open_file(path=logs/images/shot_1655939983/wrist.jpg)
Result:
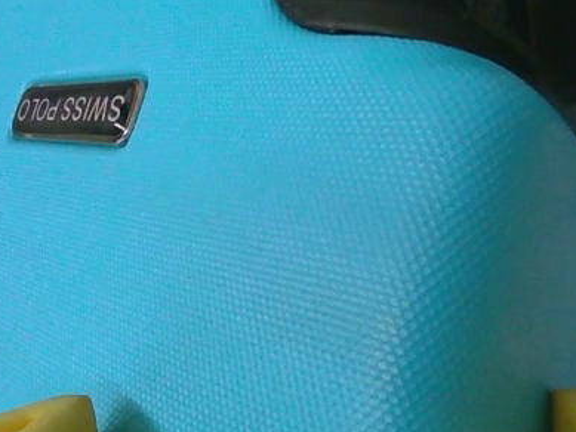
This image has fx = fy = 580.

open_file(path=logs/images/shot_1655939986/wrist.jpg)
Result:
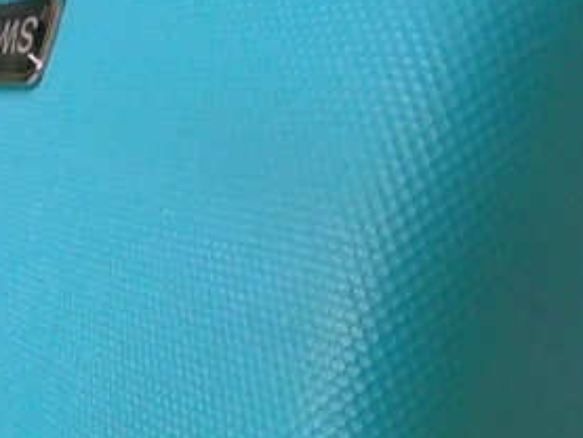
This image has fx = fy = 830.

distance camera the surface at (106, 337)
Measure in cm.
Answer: 10.1 cm
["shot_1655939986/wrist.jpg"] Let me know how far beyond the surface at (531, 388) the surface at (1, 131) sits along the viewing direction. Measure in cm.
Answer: 4.9 cm
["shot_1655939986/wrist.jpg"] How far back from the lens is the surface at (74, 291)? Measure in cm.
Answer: 10.8 cm
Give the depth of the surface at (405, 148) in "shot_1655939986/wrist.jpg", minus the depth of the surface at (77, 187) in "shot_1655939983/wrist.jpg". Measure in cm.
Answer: -4.8 cm
